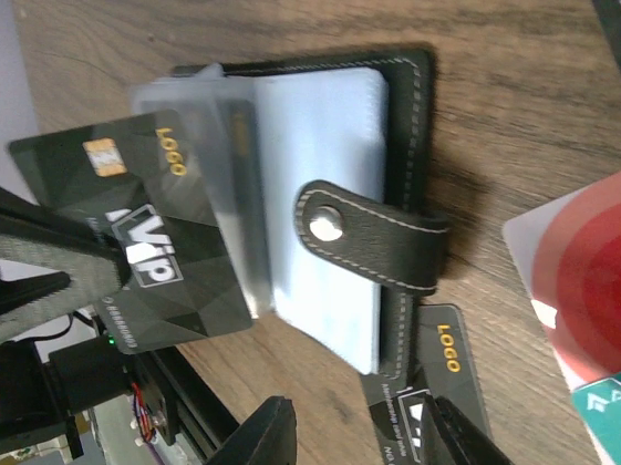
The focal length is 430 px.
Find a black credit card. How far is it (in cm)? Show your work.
Pixel: (125, 177)
Edge pixels: (93, 125), (168, 345)
Span in pixels = √((168 - 93)² + (345 - 125)²) = 232 px
True span ≈ 8.5 cm
Depth = focal length · true span / span in pixels = 430 · 8.5 / 232 = 15.8 cm
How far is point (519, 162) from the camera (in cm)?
10.1
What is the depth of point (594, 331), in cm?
9.8
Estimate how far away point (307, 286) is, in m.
0.161
